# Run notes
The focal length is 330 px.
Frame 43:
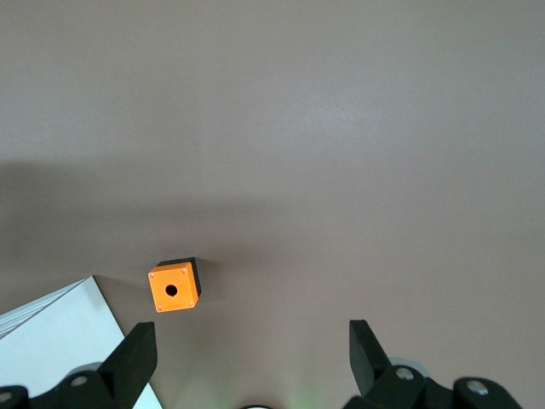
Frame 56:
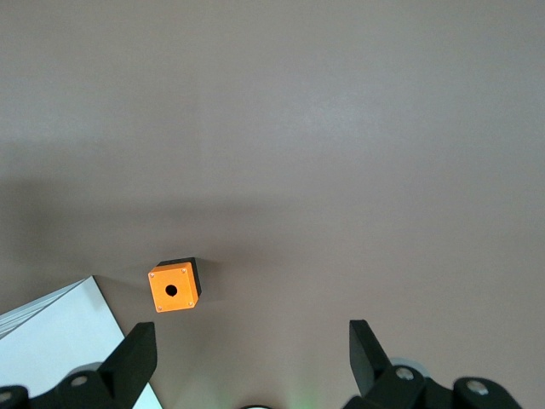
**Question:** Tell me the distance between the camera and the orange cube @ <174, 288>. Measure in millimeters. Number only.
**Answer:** 606

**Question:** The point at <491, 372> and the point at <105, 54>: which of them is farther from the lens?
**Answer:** point at <491, 372>

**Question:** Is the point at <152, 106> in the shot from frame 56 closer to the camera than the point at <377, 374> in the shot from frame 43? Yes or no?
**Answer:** No

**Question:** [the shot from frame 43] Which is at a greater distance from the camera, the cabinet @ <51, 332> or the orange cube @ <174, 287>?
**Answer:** orange cube

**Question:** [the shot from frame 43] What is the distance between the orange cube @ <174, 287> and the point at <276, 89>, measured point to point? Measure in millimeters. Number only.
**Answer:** 409

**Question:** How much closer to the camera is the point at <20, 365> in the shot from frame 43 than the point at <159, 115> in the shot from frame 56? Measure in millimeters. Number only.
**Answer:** 176

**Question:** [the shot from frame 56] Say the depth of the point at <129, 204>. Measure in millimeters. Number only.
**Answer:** 635

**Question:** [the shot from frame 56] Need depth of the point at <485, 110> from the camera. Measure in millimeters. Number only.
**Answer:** 598

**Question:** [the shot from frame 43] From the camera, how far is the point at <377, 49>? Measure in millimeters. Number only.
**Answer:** 583

